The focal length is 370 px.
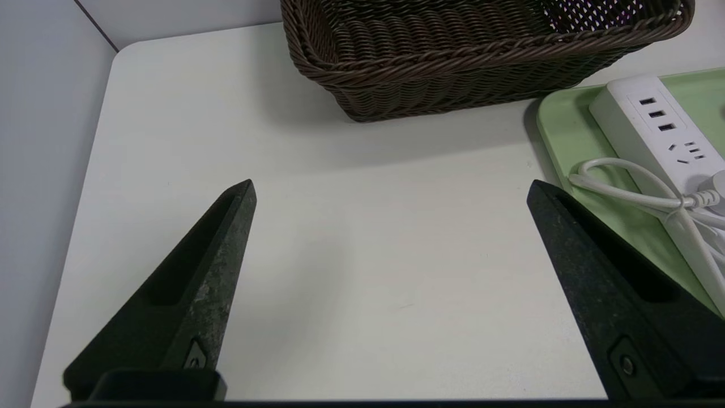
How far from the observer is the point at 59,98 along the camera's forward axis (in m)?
0.342

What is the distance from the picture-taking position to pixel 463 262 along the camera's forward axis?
0.288m

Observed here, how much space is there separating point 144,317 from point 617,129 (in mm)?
367

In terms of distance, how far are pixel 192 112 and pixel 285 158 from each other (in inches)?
4.67

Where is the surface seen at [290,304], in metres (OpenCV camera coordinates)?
(-0.053, 0.080, 0.283)

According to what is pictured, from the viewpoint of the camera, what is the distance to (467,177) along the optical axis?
1.050 ft

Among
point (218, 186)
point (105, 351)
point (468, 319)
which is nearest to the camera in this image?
point (105, 351)

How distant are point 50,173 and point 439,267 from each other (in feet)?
1.143

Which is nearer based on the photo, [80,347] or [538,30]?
[80,347]

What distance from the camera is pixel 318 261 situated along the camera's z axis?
0.296m

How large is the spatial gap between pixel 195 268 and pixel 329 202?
0.238 m

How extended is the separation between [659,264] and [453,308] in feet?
0.527

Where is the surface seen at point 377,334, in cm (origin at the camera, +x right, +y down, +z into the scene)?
(1.4, 9.8, 26.9)

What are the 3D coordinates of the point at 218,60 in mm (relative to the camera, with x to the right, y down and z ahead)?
(-156, -156, 404)

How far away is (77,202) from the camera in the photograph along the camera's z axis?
0.347 metres

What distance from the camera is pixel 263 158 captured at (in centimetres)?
34.3

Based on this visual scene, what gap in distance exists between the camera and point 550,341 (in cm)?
25.9

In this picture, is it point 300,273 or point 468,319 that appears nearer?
point 468,319

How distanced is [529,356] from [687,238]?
13.7 cm

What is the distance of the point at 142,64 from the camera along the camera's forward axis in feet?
1.345

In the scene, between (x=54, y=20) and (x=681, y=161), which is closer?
(x=681, y=161)

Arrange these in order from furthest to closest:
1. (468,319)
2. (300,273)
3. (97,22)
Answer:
(97,22) > (300,273) > (468,319)

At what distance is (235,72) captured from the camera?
1.293ft
